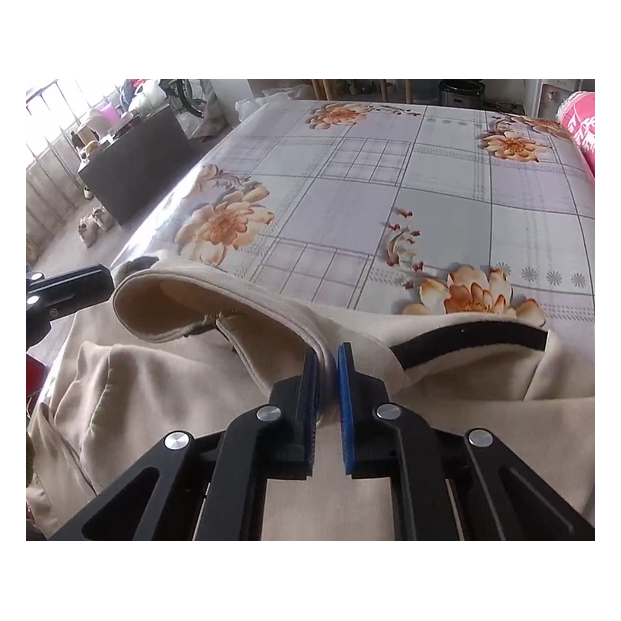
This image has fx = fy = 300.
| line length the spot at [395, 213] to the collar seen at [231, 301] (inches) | 7.5 |
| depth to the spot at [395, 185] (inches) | 11.4 |
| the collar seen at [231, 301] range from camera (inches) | 6.0 |
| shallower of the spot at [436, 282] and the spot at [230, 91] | spot at [436, 282] |
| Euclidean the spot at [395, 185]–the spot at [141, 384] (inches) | 12.4 |
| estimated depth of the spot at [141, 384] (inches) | 8.7 |
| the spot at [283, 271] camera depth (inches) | 10.4 |
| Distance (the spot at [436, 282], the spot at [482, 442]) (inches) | 7.0 |
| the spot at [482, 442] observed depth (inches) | 2.5 |
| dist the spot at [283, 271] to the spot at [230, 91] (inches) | 64.6 |
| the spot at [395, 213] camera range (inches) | 10.6 |
